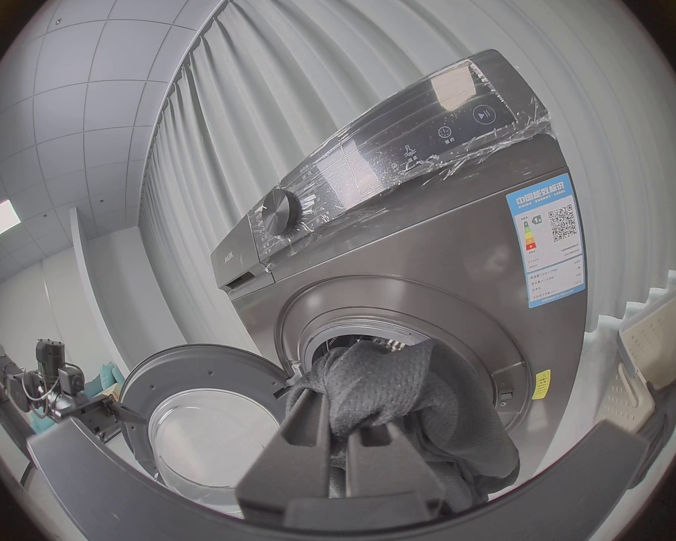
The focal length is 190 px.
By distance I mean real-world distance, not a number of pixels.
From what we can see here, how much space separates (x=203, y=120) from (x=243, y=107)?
474 millimetres

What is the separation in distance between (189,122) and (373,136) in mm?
1791

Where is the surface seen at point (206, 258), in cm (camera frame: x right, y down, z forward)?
(-107.0, -9.5, 138.8)

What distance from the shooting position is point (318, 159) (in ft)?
0.65

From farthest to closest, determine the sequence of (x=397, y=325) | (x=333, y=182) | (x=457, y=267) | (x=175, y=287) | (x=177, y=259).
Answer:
(x=175, y=287) → (x=177, y=259) → (x=397, y=325) → (x=333, y=182) → (x=457, y=267)

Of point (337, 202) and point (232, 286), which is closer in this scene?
point (337, 202)

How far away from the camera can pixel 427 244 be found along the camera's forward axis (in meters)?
0.17

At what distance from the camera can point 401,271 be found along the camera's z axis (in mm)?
196

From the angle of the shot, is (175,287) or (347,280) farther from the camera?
(175,287)

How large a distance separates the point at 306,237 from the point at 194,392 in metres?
0.37

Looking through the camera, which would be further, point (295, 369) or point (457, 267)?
point (295, 369)

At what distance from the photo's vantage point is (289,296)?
0.30 meters

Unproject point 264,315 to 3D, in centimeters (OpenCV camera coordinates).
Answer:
(-14.6, 8.9, 36.3)

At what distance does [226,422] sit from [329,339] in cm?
28.2

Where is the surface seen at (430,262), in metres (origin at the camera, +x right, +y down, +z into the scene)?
(0.090, -0.008, 0.177)

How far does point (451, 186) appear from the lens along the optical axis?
0.468ft

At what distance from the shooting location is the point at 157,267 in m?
2.42

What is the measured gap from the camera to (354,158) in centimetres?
17.5

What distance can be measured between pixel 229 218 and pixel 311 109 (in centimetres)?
78.3

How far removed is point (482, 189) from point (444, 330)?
154 millimetres

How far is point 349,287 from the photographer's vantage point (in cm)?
24.4

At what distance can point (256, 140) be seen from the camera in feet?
2.82

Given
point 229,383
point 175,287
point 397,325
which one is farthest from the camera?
point 175,287
